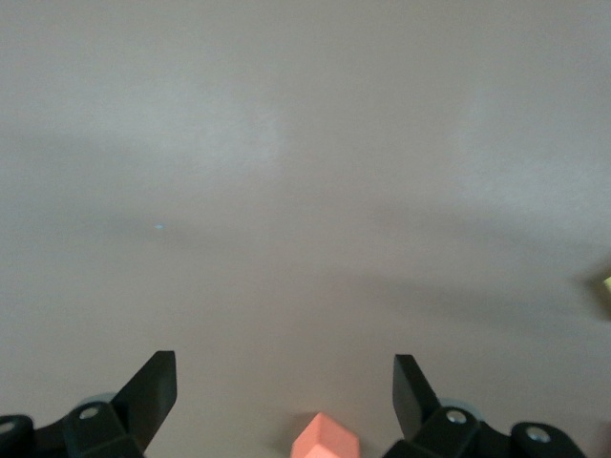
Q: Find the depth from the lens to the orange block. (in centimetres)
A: 43.5
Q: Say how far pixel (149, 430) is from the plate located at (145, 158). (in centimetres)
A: Plate not visible.
